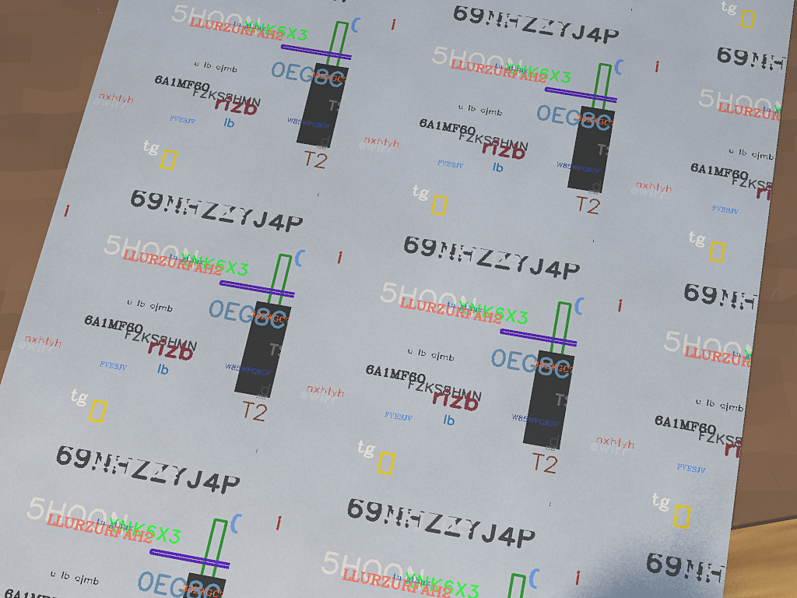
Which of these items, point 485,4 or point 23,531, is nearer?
point 23,531

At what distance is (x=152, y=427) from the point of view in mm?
518

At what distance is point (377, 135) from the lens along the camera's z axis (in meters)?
0.559

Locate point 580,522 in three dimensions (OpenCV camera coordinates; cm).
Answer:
(5.0, 6.2, 50.6)

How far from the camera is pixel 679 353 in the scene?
528 millimetres

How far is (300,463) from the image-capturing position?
0.514 metres

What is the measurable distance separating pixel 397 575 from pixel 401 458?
0.034m

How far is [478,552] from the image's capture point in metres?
0.502

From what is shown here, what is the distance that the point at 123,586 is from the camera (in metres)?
0.499

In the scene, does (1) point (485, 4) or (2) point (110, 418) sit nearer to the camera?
(2) point (110, 418)

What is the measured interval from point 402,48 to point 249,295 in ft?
0.316

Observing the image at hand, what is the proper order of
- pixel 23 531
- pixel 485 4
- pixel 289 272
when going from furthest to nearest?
pixel 485 4 > pixel 289 272 > pixel 23 531

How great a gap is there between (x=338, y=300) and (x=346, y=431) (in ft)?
0.135

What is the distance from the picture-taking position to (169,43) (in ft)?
1.881

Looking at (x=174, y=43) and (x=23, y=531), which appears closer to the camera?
(x=23, y=531)

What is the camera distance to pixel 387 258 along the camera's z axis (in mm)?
541

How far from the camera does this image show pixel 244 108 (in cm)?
56.3

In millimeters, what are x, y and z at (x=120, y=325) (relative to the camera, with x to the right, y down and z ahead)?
(-81, 8, 532)

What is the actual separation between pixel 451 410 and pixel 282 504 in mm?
55

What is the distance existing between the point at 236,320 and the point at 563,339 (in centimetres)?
9.5

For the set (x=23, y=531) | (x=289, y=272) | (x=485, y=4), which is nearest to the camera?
(x=23, y=531)

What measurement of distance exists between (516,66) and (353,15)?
5.4 cm

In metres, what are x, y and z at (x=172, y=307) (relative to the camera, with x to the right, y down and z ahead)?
(-0.066, 0.002, 0.534)
